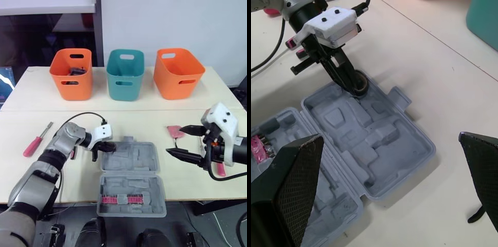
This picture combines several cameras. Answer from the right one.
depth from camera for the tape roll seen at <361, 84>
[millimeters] 330 millimeters.
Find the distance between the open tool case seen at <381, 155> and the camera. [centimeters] 29.6 centimeters.
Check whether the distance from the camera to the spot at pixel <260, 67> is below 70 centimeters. Yes.
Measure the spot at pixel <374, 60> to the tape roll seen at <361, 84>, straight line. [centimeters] 9.8 centimeters.
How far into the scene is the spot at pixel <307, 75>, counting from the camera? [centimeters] 37.9 centimeters.
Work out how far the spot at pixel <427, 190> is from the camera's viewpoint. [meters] 0.282 meters.
